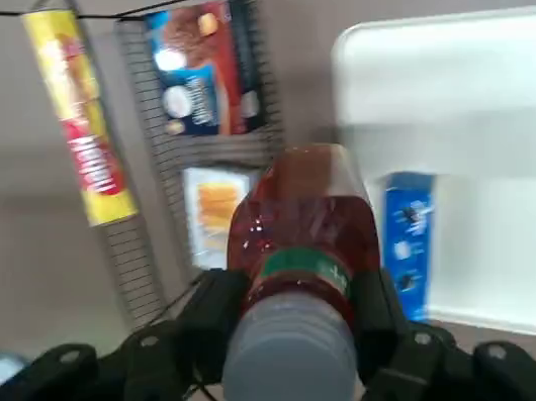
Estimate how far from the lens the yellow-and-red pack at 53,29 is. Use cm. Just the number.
33.9

